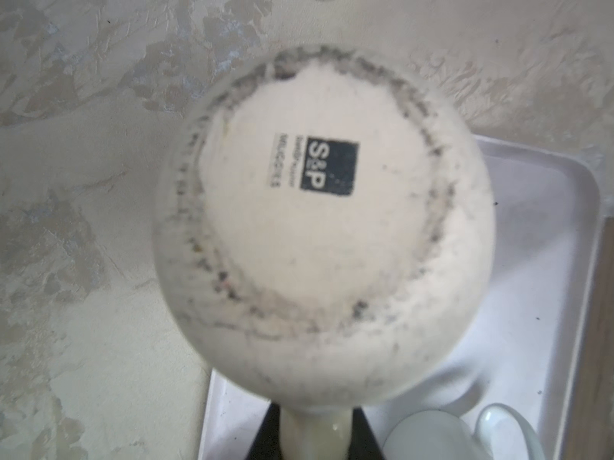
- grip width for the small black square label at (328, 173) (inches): 0.5
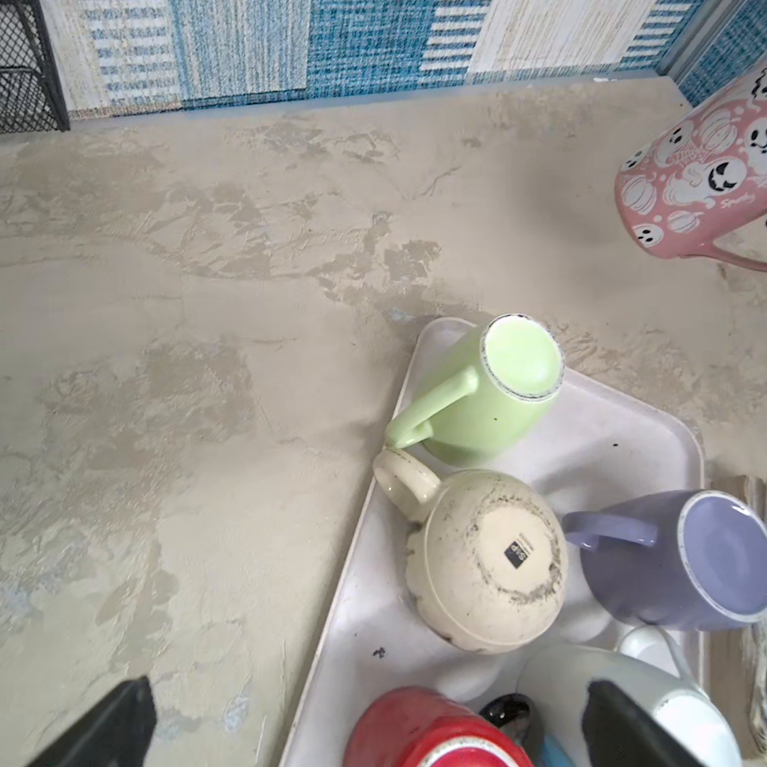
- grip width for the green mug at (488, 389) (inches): 2.8
